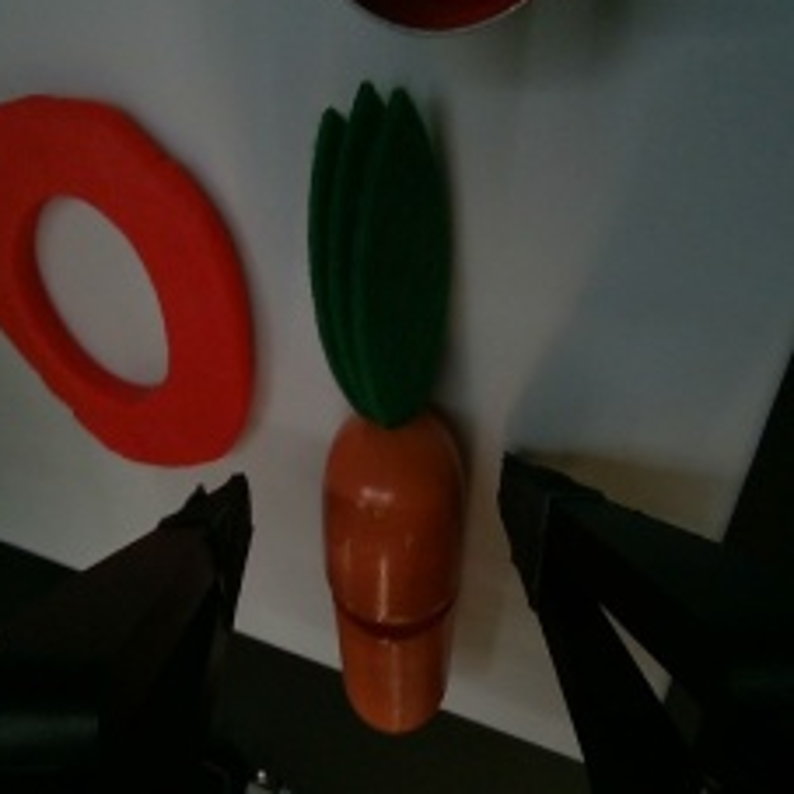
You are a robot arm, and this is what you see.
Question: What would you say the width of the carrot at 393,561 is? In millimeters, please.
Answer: 35

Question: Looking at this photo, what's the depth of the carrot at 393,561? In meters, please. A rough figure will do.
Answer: 0.14

